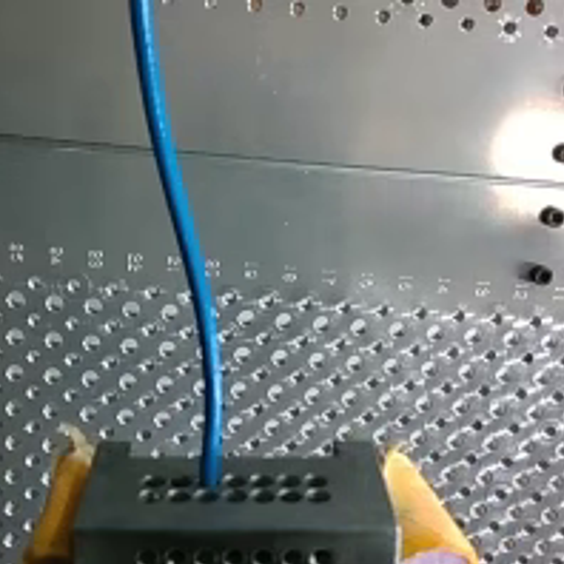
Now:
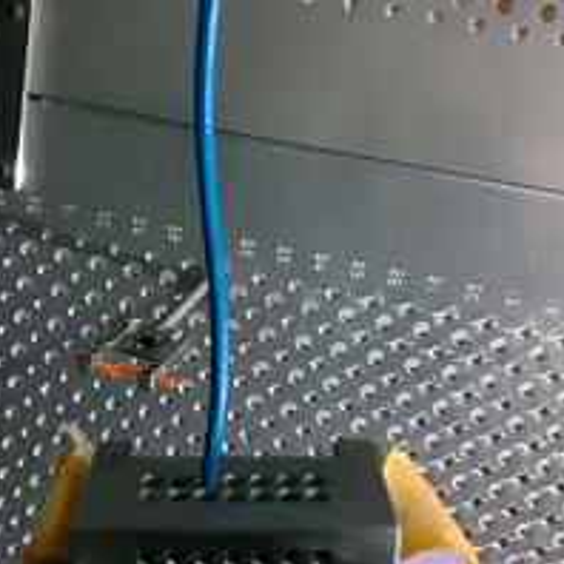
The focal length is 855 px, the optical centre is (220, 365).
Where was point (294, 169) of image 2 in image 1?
[11, 162]
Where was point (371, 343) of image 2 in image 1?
[122, 332]
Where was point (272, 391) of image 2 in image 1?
[30, 394]
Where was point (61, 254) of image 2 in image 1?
out of view
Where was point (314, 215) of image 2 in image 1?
[40, 207]
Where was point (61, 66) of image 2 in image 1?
out of view
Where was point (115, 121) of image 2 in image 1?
out of view
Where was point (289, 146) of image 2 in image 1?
[1, 139]
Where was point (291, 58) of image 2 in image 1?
out of view
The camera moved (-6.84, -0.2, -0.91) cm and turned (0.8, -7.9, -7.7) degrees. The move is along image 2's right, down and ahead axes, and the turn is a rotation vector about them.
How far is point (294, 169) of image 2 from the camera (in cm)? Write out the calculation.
In image 1: (11, 162)
Lens distortion: small
Corrected for the turn = (11, 162) rotated by (-0.8, 7.9, 7.7) degrees = (160, 161)
Parallax in x = 160 - 294 = -134 px
Pixels from centre = 160 - 220 = -60 px
Depth = (focal length * move right - pixels from centre * move ahead) / parallax = (855 * (-6.84) - (-60) * (-0.91)) / (-134) = (-5848.2 - 54.6) / (-134) = -5902.8 / (-134) = 44.1 cm
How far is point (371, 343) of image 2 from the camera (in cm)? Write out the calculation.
In image 1: (122, 332)
Lens distortion: small
Corrected for the turn = (122, 332) rotated by (-0.8, 7.9, 7.7) degrees = (244, 339)
Parallax in x = 244 - 371 = -127 px
Pixels from centre = 244 - 220 = 24 px
Depth = (focal length * move right - pixels from centre * move ahead) / parallax = (855 * (-6.84) - 24 * (-0.91)) / (-127) = (-5848.2 - (-21.84)) / (-127) = -5826.36 / (-127) = 45.9 cm
